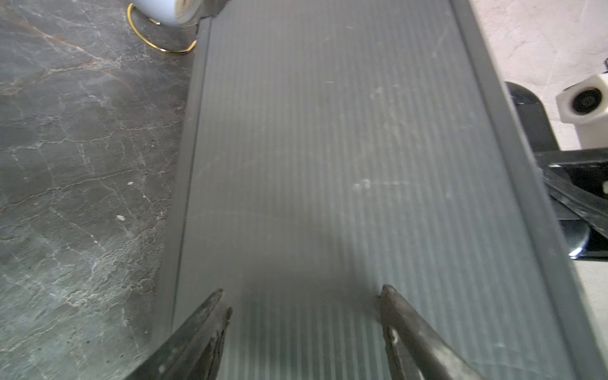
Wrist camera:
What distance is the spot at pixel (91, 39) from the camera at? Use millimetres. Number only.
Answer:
188
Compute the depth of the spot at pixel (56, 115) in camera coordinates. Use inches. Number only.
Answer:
6.3
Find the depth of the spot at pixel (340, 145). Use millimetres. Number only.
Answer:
121
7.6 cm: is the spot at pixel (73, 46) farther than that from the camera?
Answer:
yes
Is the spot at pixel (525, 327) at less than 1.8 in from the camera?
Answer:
no
